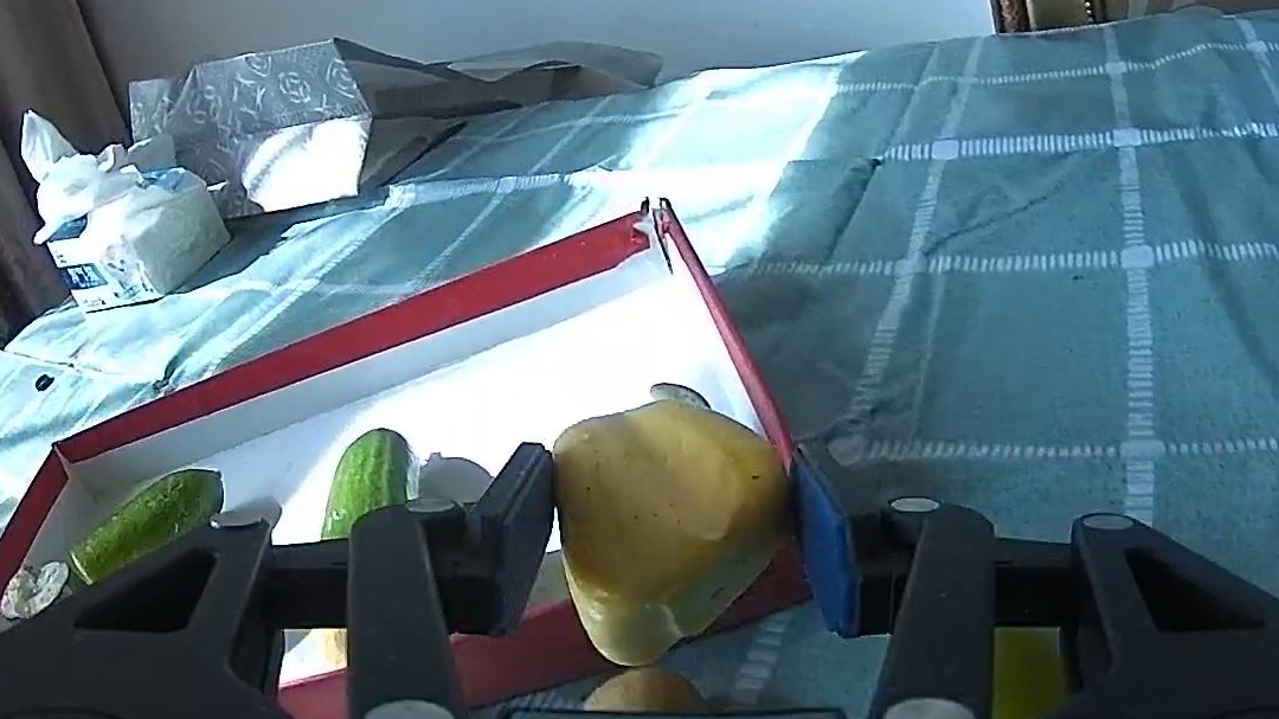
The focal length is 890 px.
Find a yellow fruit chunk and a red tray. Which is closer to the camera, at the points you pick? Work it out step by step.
Yellow fruit chunk: at (666, 547), depth ≈ 11.9 cm
Red tray: at (316, 363), depth ≈ 35.8 cm
Depths: 11.9 < 35.8
Closer to the camera: yellow fruit chunk
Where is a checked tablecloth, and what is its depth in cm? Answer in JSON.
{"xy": [1152, 352], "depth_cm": 25.3}
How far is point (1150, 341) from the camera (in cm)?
25.7
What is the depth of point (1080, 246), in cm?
31.4
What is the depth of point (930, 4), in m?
0.634
